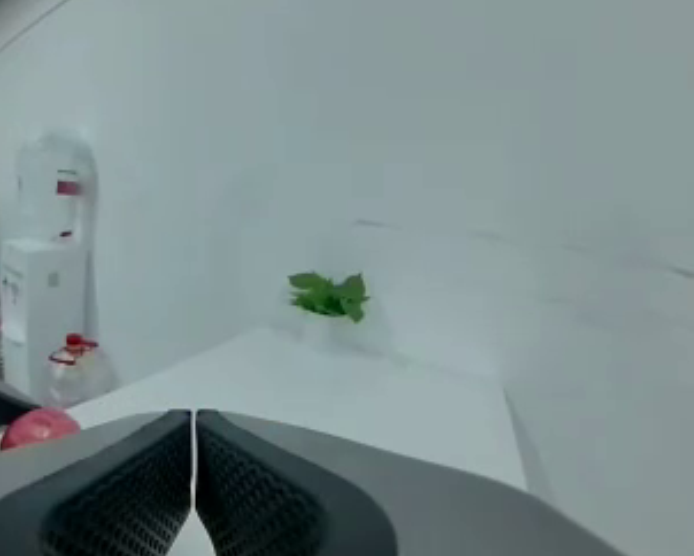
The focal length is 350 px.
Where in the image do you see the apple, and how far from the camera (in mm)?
(37, 430), 193 mm

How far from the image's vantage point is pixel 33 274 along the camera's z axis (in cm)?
94.1

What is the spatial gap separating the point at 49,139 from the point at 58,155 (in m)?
0.080

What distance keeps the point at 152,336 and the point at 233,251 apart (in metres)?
0.488

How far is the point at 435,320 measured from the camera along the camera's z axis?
0.859m

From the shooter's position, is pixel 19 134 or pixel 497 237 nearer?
pixel 497 237

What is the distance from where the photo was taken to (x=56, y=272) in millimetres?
1036

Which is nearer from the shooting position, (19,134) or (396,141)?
(396,141)

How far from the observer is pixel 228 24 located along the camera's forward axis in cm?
88.6

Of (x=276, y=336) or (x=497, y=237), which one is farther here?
(x=276, y=336)

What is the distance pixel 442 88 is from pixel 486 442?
718mm

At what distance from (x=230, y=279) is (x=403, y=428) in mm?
639

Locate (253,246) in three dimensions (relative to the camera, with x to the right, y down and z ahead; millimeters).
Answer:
(-258, -86, 962)

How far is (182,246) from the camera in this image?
1030 millimetres

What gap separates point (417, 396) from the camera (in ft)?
2.385

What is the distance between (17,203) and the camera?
945 mm

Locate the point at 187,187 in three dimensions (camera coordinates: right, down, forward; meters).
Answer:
(-0.495, -0.292, 0.999)

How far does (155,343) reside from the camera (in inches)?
43.92
